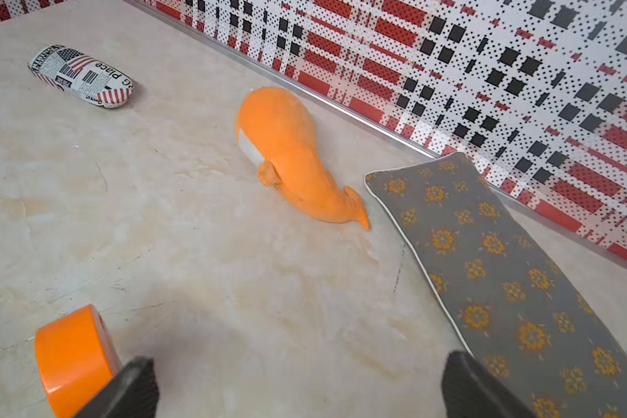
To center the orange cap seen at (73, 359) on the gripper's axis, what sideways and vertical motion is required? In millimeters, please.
To line the gripper up with the orange cap seen at (73, 359) in its own frame, it should move 130 millimeters to the left and 89 millimeters down.
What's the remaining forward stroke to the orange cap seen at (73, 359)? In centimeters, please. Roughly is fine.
Still 8 centimeters.
